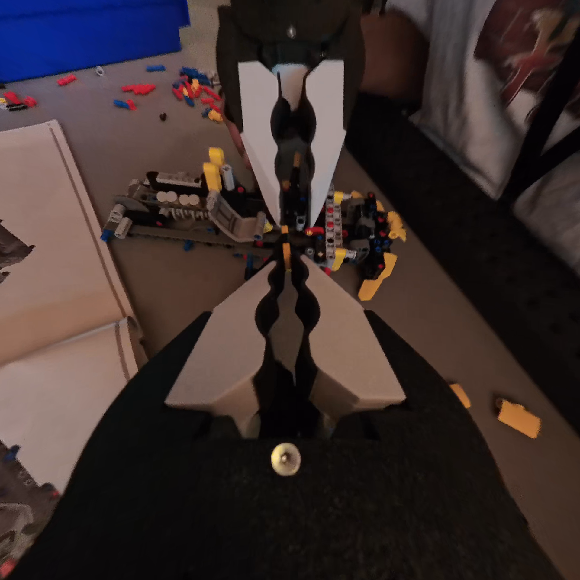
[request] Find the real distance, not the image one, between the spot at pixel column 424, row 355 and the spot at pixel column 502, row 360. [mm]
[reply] 62 millimeters
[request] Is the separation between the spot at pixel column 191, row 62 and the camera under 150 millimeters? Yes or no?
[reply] No
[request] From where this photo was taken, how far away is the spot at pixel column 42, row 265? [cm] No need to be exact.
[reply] That's 18 centimeters.
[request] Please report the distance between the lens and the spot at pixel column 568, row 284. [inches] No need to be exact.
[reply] About 8 inches.
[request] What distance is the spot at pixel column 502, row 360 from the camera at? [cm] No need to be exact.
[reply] It's 19 centimeters away.
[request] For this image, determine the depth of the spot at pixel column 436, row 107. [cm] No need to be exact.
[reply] The spot at pixel column 436, row 107 sits about 28 centimeters away.
